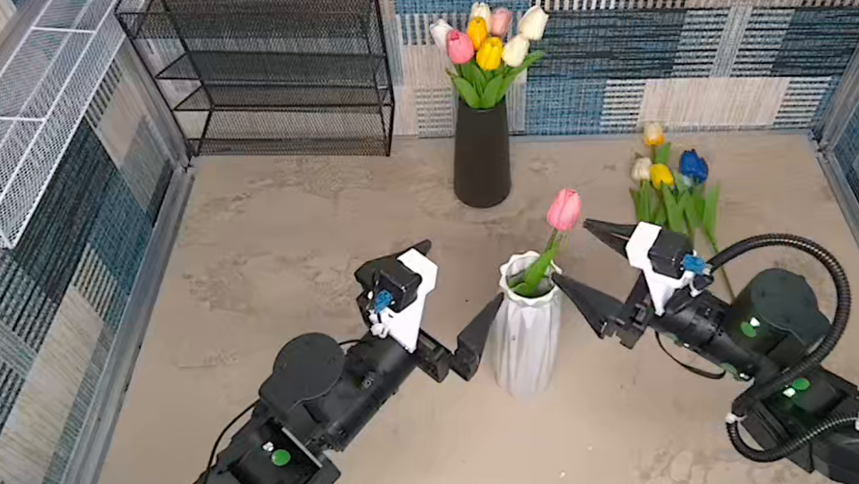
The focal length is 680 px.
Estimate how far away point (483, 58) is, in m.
0.915
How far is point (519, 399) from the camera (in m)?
0.915
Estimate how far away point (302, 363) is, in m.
0.535
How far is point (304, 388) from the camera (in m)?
0.521
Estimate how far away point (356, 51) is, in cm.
113.7
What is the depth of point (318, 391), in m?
0.518
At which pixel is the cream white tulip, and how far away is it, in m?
(534, 20), 0.931 m
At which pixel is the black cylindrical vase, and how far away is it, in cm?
(482, 165), 112.4 cm
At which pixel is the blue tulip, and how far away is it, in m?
(692, 165), 1.136 m
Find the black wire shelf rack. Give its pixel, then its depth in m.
(255, 55), 1.131 m
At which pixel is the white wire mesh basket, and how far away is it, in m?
(78, 34), 0.891 m
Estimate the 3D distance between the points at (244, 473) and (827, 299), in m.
0.873
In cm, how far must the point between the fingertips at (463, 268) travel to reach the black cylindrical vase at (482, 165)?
45.6
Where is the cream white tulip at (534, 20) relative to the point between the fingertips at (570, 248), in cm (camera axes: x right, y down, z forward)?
-1.7, -29.9, 24.8
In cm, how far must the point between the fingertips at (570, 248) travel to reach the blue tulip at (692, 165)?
53.6
